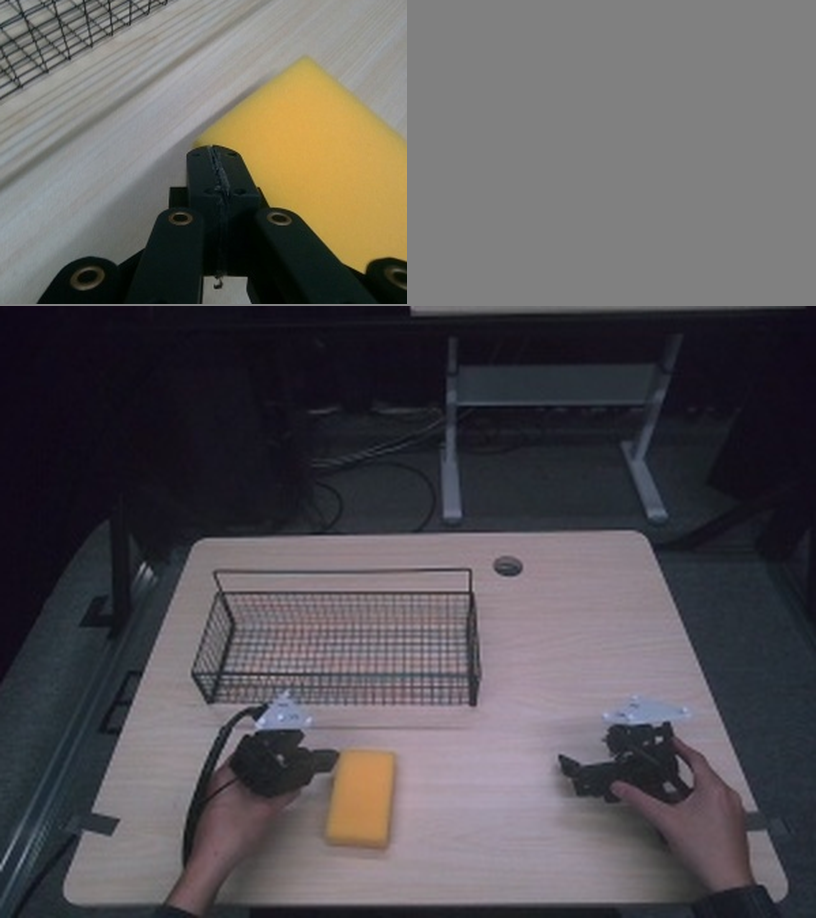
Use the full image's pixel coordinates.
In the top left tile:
> How much distance lies between the point at (135, 8) and the point at (124, 12), point to point, in cm? Answer in JSON.
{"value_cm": 0.7}
> How much distance lies between the point at (117, 22) and the point at (18, 33), point to point, in cm? Answer in JSON.
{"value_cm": 5.3}
> How much distance lies between the point at (111, 117) and the point at (161, 203), point to point, in cm? Answer in JSON.
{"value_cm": 4.9}
